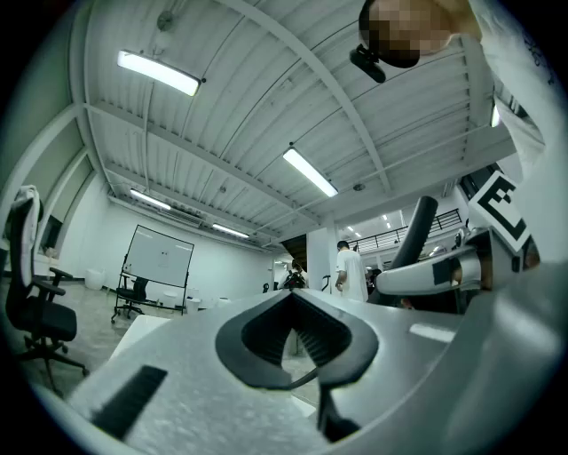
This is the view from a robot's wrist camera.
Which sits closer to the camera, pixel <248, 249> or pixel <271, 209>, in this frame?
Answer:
Pretty sure it's pixel <271, 209>.
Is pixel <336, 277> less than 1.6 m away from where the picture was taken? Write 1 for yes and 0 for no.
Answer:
0
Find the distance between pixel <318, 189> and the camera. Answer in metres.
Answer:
It's about 2.72 m away.
